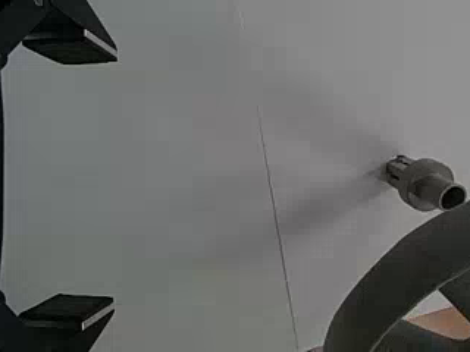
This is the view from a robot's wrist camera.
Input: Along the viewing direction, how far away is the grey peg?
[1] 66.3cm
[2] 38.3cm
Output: 2
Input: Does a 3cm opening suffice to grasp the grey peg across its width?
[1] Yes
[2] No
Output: 2
